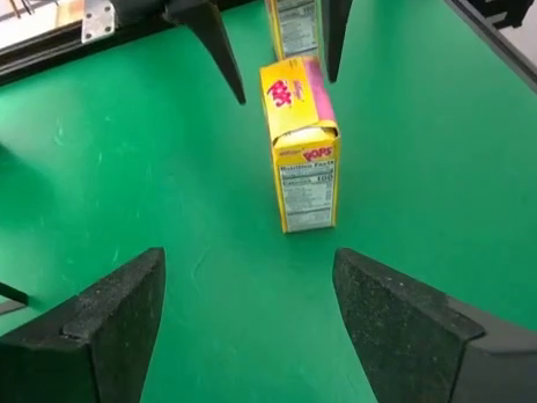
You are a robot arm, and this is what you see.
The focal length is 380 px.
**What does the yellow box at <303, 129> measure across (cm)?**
About 4.1 cm

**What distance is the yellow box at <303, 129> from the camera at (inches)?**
About 8.8 in

